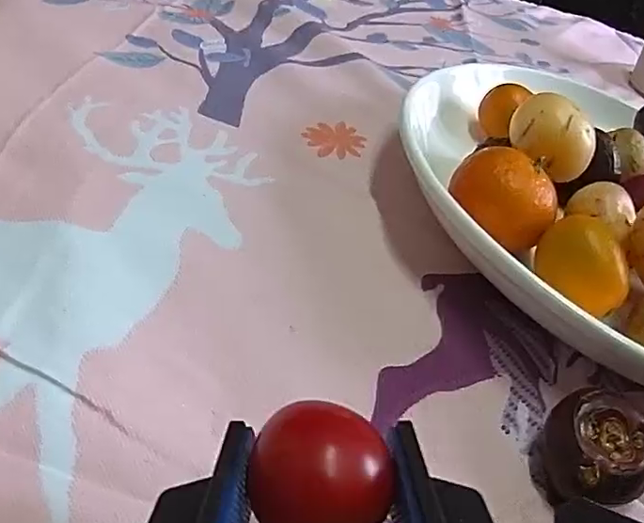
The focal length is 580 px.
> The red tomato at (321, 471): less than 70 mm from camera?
No
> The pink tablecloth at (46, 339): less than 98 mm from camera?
No
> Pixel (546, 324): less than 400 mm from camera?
Yes
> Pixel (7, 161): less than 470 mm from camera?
Yes
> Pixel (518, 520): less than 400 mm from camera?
Yes
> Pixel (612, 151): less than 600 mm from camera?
Yes
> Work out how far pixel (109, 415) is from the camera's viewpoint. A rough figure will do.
153 mm
